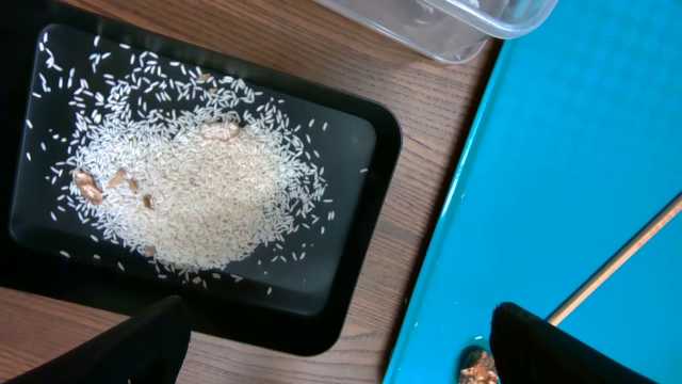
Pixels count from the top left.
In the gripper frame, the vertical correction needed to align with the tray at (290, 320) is 143 mm down.
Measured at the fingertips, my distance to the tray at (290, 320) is 201 mm.
